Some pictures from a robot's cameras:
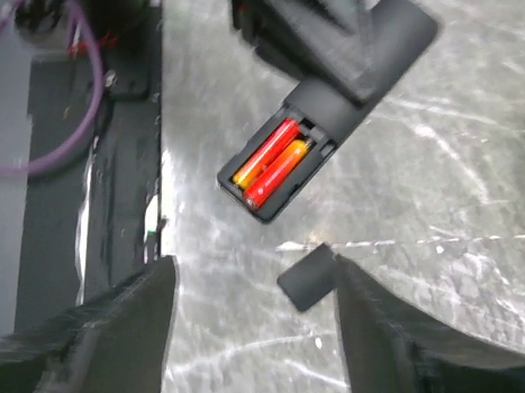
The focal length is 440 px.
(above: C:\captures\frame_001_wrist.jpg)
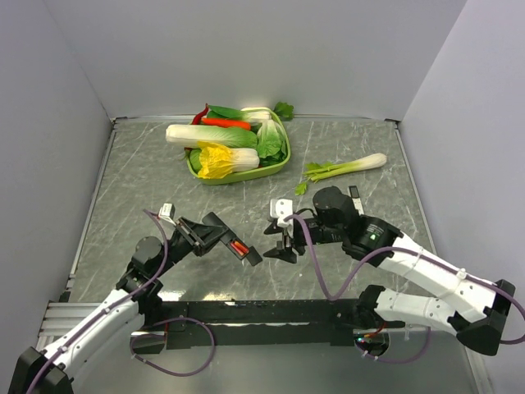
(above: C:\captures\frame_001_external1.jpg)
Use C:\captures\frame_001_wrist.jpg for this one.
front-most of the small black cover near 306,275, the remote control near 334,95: The remote control
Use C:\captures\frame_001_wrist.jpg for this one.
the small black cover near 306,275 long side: 5.3 centimeters
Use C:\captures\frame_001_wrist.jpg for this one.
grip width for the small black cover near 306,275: 3.7 centimeters
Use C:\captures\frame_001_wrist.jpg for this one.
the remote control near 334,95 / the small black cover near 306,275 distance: 19.9 centimeters
